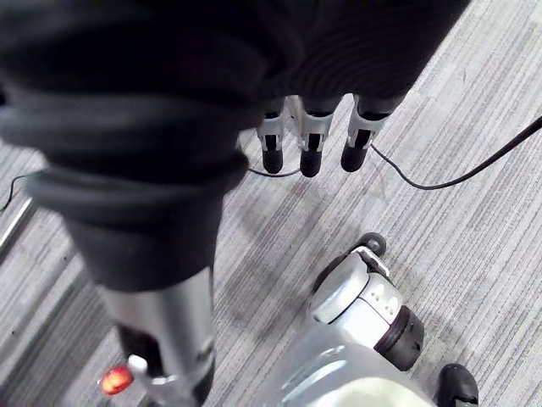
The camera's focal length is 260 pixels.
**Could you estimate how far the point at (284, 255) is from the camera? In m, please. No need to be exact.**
0.58 m.

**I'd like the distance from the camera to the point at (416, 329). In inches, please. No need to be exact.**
11 in.

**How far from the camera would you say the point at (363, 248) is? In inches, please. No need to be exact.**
19 in.

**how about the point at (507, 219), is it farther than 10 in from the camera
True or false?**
True.

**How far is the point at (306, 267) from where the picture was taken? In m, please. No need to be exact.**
0.57 m.

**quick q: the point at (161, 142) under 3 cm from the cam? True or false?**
False.

